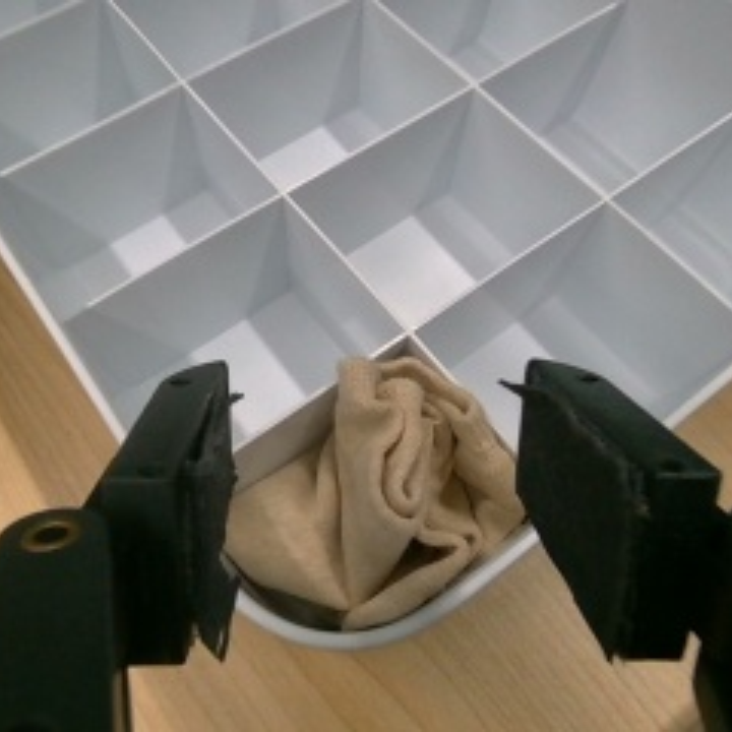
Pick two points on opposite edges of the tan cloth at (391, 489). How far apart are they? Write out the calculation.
Physical size: about 6.7 cm
Endpoints: (305, 600), (467, 394)
Apparent size = sqrt((467 - 305)^2 + (600 - 394)^2) = 262 px
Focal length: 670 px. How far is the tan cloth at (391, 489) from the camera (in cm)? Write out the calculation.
Distance = focal length * physical size / apparent size = 670 * 6.7 / 262 = 17.1 cm
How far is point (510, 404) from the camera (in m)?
0.234
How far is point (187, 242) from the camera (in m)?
0.267
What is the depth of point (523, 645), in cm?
20.3
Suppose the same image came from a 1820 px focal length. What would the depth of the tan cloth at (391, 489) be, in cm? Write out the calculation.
Distance = focal length * physical size / apparent size = 1820 * 6.7 / 262 = 46.5 cm
